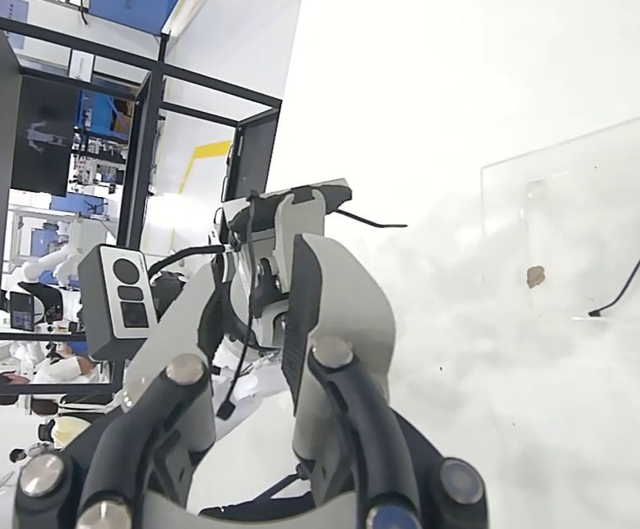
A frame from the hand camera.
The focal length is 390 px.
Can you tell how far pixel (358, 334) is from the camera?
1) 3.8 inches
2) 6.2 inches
1
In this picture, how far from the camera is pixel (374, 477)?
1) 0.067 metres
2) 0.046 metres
1
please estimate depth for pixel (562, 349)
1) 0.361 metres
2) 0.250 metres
2
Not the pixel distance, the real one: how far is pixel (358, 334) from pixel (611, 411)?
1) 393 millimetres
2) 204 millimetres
2
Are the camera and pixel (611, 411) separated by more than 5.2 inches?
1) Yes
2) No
1
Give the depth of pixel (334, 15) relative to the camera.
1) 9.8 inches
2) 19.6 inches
2
